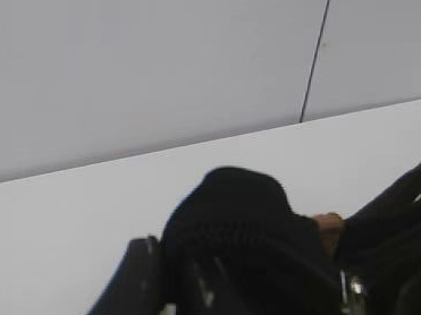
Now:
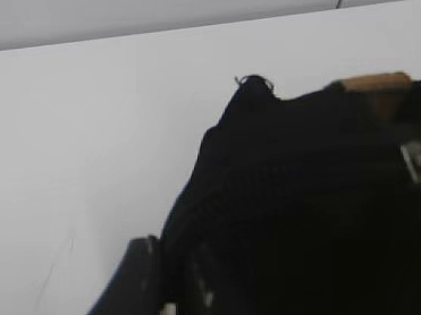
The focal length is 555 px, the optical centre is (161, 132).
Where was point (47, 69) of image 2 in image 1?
[27, 201]
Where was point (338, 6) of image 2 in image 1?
[301, 119]
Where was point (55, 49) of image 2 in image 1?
[35, 180]
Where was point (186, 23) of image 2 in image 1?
[160, 145]
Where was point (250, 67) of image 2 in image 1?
hidden
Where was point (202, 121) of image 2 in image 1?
hidden
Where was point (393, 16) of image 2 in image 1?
[352, 126]
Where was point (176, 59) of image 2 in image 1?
[151, 182]
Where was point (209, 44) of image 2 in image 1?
[182, 165]
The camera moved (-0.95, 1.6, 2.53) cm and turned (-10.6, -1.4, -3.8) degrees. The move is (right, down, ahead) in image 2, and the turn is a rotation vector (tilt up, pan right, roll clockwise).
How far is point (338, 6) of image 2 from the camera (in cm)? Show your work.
Same point in image 1: (301, 119)
Lens distortion: small
Without the rotation = (301, 119) rotated by (10.6, 1.4, 3.8) degrees = (323, 24)
Shift in y = 24 - 6 = 18 px
Pixels from centre = 24 - 132 = -108 px
Depth = (focal length * move down - pixels from centre * move ahead) / shift = (555 * 1.6 - (-108) * 2.53) / 18 = (888 - (-273.24)) / 18 = 1161.24 / 18 = 64.5 cm
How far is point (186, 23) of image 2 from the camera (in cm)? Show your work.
Same point in image 1: (160, 145)
Lens distortion: small
Without the rotation = (160, 145) rotated by (10.6, 1.4, 3.8) degrees = (176, 42)
Shift in y = 42 - 23 = 19 px
Pixels from centre = 42 - 132 = -90 px
Depth = (focal length * move down - pixels from centre * move ahead) / shift = (555 * 1.6 - (-90) * 2.53) / 19 = (888 - (-227.7)) / 19 = 1115.7 / 19 = 58.7 cm
